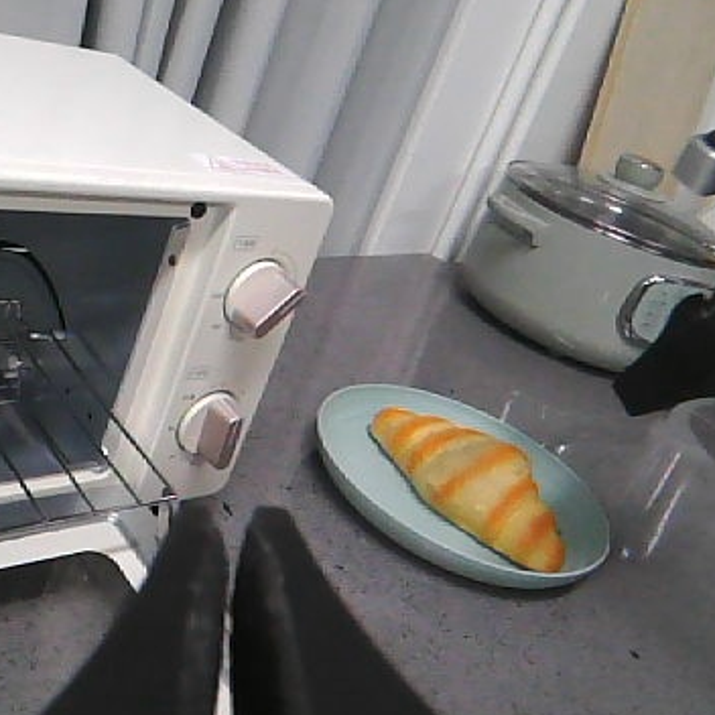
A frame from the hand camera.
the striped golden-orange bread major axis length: 5.4 inches
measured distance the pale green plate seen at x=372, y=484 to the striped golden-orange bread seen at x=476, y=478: 2.5 inches
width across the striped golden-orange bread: 2.4 inches
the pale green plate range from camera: 24.8 inches
